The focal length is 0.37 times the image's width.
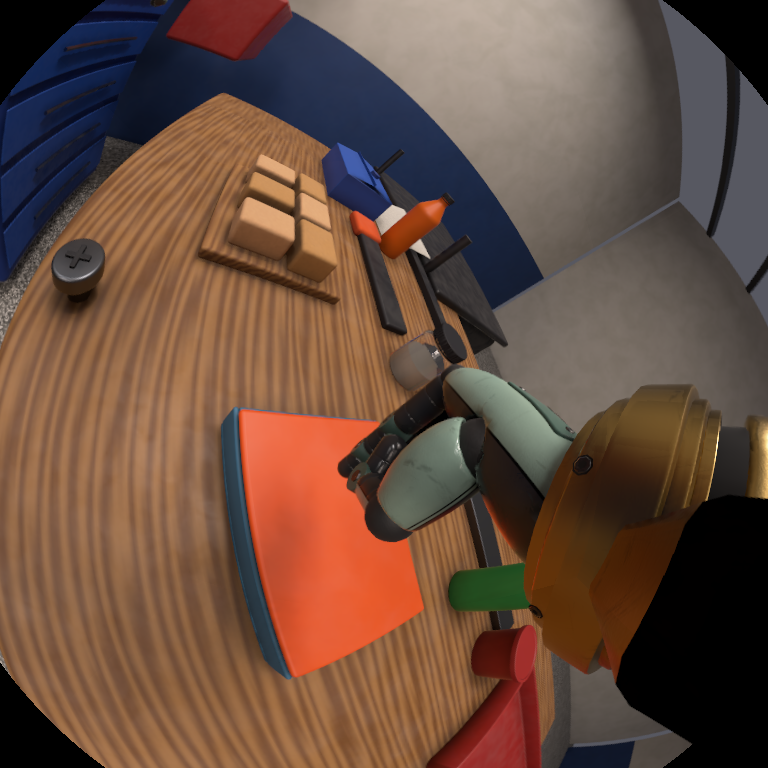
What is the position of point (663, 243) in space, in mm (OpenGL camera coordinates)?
(4147, 2085, -2399)

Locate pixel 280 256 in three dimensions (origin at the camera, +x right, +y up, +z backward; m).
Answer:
(-0.136, 0.168, -0.334)

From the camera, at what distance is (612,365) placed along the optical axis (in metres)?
3.019

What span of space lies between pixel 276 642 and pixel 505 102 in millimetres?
2977

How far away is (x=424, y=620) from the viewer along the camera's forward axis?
0.904 feet

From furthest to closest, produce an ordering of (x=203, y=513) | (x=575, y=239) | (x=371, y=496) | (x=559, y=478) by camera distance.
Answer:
1. (x=575, y=239)
2. (x=203, y=513)
3. (x=371, y=496)
4. (x=559, y=478)

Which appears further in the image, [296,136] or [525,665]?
[296,136]

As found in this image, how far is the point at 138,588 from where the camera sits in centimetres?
11.2

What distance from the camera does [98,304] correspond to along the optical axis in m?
0.164

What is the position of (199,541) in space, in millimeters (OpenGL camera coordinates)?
(-145, -124, -168)

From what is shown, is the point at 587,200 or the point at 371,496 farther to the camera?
the point at 587,200

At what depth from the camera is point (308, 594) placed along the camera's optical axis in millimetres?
162

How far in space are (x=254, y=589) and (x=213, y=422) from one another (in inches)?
5.73

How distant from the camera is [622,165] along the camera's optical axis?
1.787m

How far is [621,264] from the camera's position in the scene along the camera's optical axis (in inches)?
115.62

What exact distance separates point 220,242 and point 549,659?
1.166 meters

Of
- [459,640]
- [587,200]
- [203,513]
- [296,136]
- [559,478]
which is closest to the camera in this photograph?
[559,478]

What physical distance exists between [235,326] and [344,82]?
2.204 m

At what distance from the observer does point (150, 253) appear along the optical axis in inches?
8.74

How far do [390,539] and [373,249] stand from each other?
2.023 feet

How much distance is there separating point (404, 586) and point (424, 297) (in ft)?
2.132

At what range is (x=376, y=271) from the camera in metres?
0.548

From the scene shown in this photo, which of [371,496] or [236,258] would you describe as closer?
[371,496]
